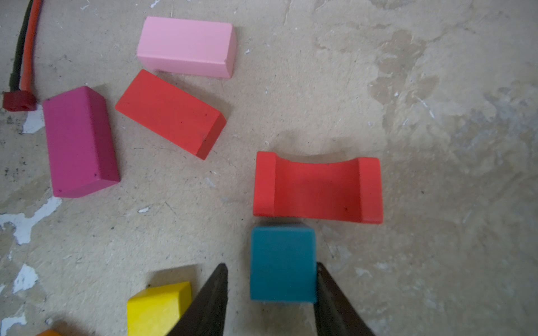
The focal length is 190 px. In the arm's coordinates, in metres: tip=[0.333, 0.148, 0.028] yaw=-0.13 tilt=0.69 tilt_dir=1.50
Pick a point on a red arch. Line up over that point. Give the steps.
Red arch: at (317, 189)
Where the gripper would land: (265, 275)
Offset right in the picture ≈ 0.027 m
Offset up in the picture ≈ 0.040 m
Picture right, in the arm's axes = (cos(yaw), sin(yaw)) = (cos(-0.13), sin(-0.13)) = (0.992, -0.130)
Picture up, in the arm's axes = (-sin(yaw), cos(yaw)) = (0.130, 0.992)
Move = offset right × picture right + offset up × picture up = 0.027 × (0.992, -0.130) + 0.040 × (0.130, 0.992) = (0.032, 0.036) m
New position = tip + move = (0.333, 0.148) + (0.032, 0.036) = (0.365, 0.184) m
Distance to move = √(0.032² + 0.036²) = 0.048 m
Already lined up (within 0.02 m)? 0.048 ≥ 0.02, so no
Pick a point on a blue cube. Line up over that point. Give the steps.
Blue cube: at (282, 250)
Where the gripper would land: (265, 275)
Offset right in the picture ≈ 0.007 m
Offset up in the picture ≈ 0.013 m
Picture right, in the arm's axes = (cos(yaw), sin(yaw)) = (cos(-0.13), sin(-0.13)) = (0.992, -0.130)
Picture up, in the arm's axes = (-sin(yaw), cos(yaw)) = (0.130, 0.992)
Move = offset right × picture right + offset up × picture up = 0.007 × (0.992, -0.130) + 0.013 × (0.130, 0.992) = (0.009, 0.012) m
New position = tip + move = (0.333, 0.148) + (0.009, 0.012) = (0.342, 0.160) m
Distance to move = √(0.009² + 0.012²) = 0.015 m
Already lined up (within 0.02 m)? 0.015 < 0.02, so yes
